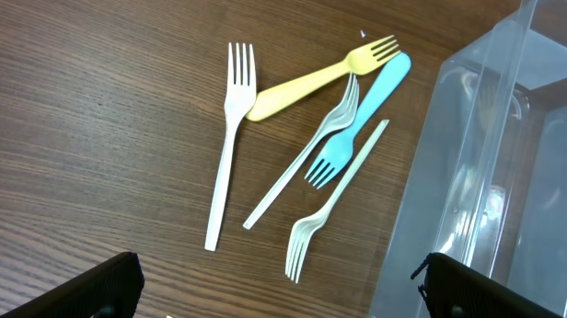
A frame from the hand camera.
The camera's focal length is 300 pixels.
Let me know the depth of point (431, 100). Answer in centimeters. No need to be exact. 30
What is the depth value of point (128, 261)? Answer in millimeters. 88
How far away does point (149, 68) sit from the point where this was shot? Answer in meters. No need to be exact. 0.25
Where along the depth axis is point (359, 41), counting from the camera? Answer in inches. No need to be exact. 11
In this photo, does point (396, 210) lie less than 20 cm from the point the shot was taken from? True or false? false
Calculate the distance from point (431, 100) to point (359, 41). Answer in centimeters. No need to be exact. 9
